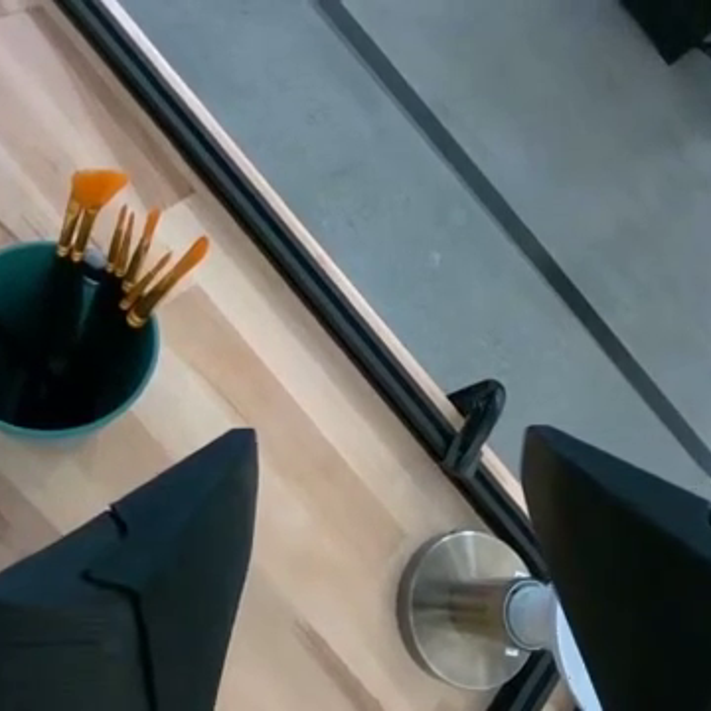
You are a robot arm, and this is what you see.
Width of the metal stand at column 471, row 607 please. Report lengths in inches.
Approximately 3.9 inches.
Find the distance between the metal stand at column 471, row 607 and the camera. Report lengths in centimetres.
Approximately 39.8 centimetres.
